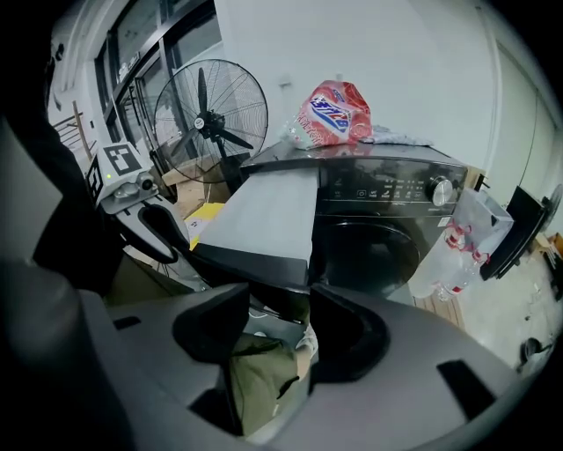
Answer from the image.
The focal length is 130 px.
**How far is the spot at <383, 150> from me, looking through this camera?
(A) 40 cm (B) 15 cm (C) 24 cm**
C

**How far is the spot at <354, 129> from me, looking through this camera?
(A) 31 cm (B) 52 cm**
A

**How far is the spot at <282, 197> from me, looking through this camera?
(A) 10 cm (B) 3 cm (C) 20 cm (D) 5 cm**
C

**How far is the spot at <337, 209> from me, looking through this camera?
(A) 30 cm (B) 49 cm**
A

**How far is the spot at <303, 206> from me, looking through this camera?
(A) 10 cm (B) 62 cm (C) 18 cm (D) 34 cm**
C

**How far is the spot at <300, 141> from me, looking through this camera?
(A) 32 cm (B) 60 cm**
A

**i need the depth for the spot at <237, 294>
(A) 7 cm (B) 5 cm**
A

